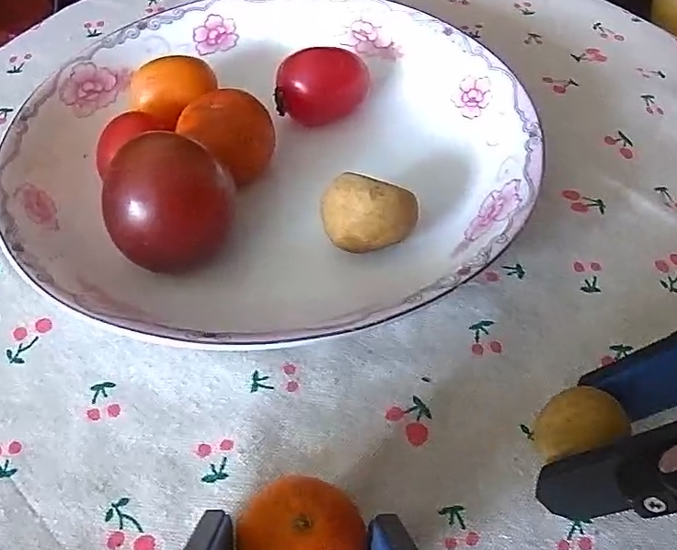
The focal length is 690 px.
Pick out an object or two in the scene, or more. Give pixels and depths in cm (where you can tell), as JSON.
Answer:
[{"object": "dark tomato", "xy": [167, 201], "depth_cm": 18.7}, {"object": "small orange", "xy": [301, 542], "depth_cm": 13.8}, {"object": "flowered white plate", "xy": [388, 303]}, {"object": "tan fruit", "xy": [367, 212], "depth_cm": 20.1}]

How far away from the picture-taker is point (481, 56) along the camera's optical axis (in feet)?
0.80

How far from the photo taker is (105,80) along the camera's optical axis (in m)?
0.26

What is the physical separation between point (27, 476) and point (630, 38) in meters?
0.33

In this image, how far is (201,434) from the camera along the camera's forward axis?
182 mm

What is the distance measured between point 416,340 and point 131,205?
0.09 meters

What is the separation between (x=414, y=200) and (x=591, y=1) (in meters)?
0.22

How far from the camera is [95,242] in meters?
0.21

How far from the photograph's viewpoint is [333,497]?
147 mm

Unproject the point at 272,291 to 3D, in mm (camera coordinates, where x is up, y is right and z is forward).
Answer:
(-5, -20, 206)

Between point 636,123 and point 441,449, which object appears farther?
point 636,123

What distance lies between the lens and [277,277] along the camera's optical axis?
21.0 centimetres

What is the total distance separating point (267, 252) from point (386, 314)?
0.06 metres

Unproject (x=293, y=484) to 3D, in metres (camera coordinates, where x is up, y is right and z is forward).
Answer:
(-0.047, -0.010, 0.149)

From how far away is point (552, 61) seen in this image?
301 millimetres

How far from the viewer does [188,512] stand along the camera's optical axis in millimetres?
166

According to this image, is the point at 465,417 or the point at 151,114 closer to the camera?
the point at 465,417

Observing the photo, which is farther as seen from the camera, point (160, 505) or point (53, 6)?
point (53, 6)
